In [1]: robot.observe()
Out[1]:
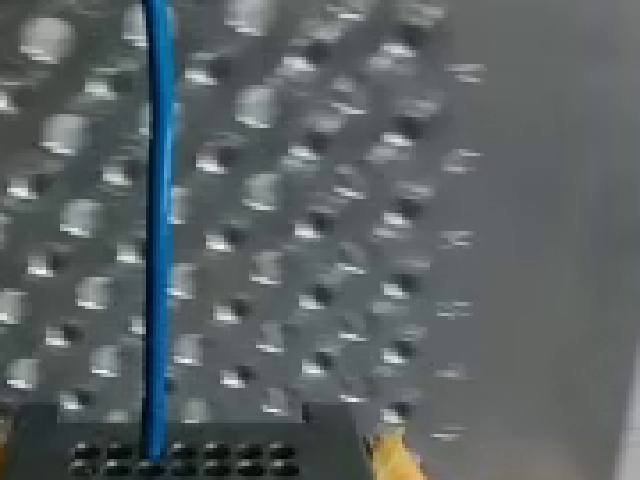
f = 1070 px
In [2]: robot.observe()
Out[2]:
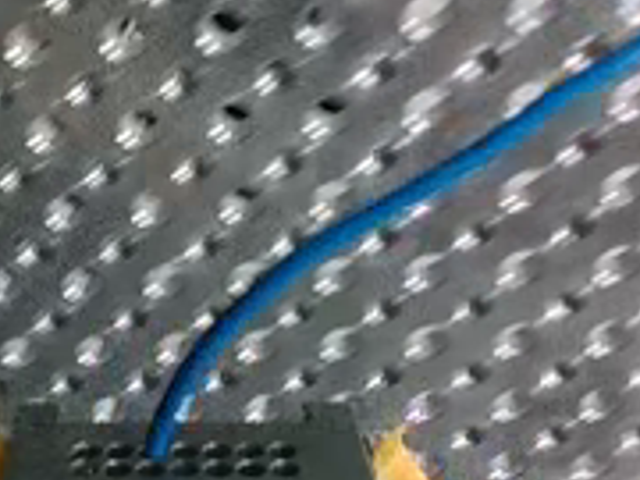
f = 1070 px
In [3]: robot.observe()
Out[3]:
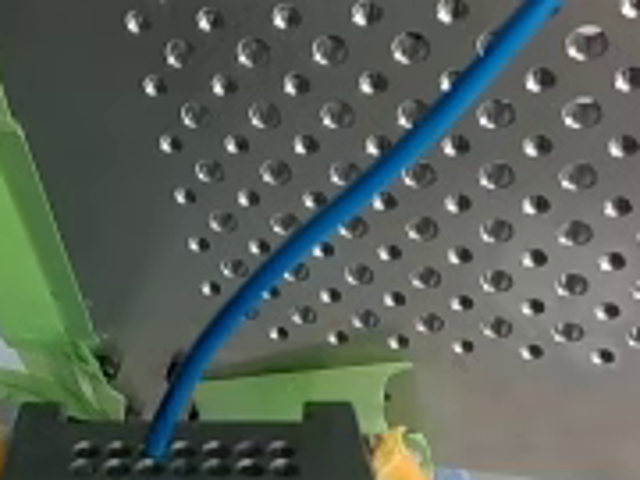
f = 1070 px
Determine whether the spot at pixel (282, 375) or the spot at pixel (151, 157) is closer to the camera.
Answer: the spot at pixel (151, 157)
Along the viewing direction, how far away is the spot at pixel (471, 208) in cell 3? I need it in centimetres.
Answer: 30.7 centimeters
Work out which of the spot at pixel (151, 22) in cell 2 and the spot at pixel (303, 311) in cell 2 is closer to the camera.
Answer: the spot at pixel (151, 22) in cell 2
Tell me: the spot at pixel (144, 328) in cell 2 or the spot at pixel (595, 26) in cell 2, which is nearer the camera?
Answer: the spot at pixel (595, 26) in cell 2
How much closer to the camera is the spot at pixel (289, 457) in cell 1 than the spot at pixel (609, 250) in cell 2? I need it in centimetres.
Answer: 12.7 centimeters
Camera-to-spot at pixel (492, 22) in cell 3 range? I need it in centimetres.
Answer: 26.6 centimeters
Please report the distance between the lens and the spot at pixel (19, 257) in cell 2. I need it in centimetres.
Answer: 24.5 centimeters
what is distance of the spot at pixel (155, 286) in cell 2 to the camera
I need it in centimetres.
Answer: 24.9 centimeters
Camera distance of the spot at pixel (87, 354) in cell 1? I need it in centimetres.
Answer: 24.3 centimeters
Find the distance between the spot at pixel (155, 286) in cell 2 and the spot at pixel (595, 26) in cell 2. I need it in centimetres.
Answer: 10.8 centimeters
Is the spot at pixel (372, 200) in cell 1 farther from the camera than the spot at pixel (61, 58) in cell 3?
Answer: no
